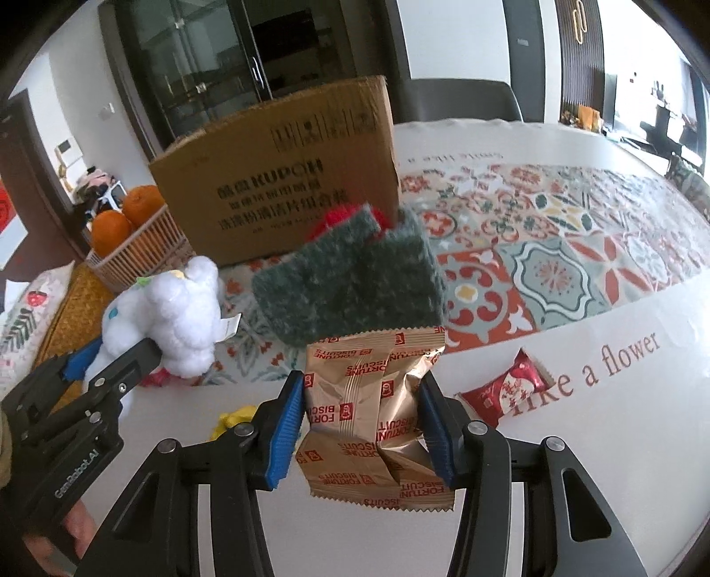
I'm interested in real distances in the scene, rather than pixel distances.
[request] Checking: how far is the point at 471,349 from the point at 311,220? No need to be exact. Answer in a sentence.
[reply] The distance from the point at 471,349 to the point at 311,220 is 18 centimetres.
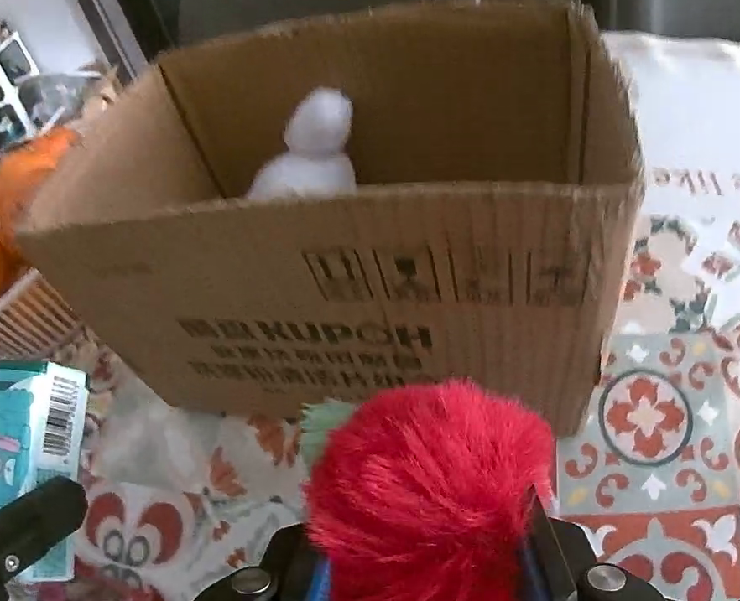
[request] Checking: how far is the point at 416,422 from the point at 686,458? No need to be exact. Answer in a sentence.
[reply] The distance from the point at 416,422 to the point at 686,458 is 18 centimetres.
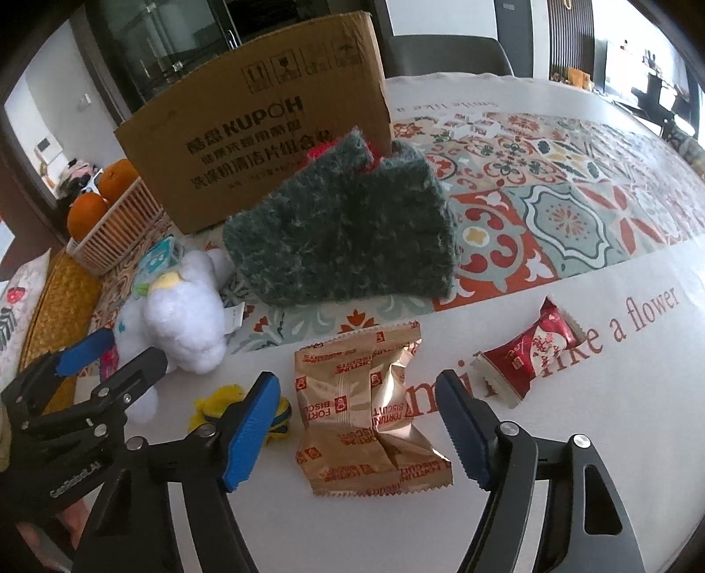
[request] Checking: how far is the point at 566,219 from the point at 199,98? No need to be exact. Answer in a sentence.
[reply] The distance from the point at 566,219 to the point at 199,98 is 30 centimetres.
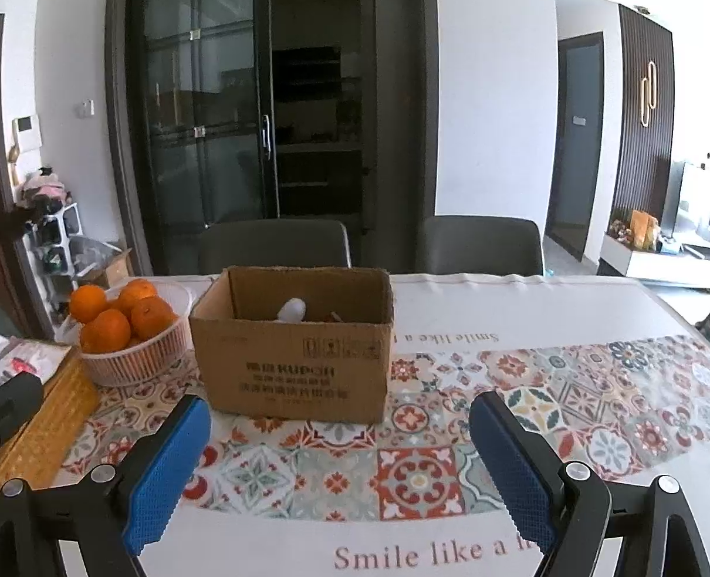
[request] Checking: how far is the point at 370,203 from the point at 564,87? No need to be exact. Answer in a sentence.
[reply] The distance from the point at 370,203 to the point at 564,87 is 275 centimetres.
